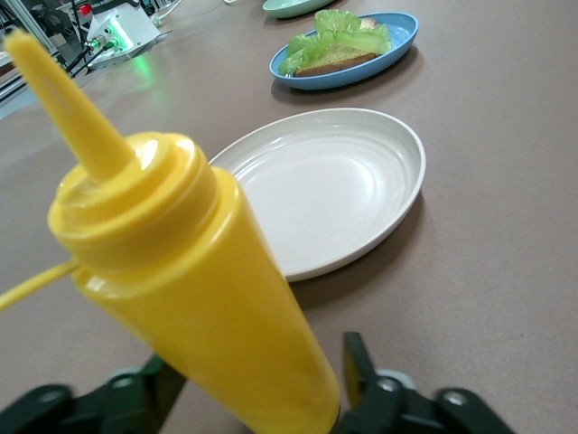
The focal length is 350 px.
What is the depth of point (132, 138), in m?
0.084
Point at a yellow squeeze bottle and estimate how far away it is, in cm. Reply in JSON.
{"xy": [155, 223], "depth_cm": 6.8}
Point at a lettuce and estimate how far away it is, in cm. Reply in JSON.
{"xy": [338, 26], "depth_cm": 44.8}
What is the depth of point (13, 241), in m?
0.395
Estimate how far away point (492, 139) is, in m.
0.271
